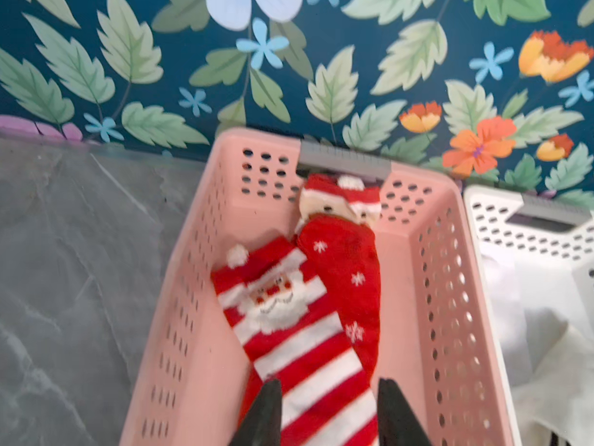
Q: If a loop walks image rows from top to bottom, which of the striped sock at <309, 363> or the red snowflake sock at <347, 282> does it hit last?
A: the striped sock
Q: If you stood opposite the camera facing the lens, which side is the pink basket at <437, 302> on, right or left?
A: left
